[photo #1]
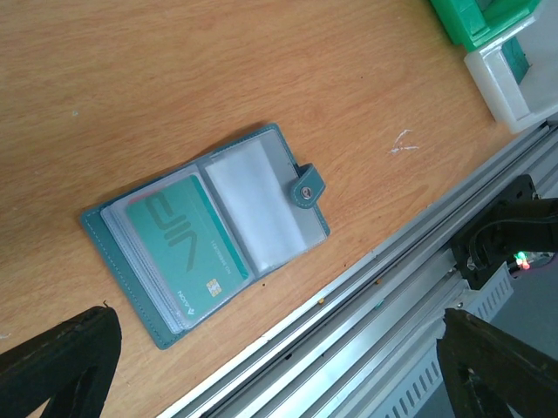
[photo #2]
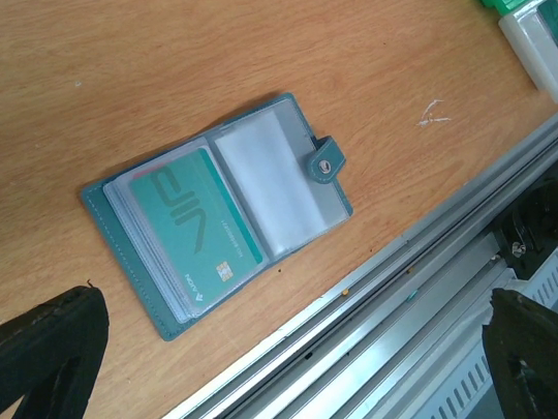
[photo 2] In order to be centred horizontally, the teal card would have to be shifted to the right.
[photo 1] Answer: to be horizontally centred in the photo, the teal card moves right.
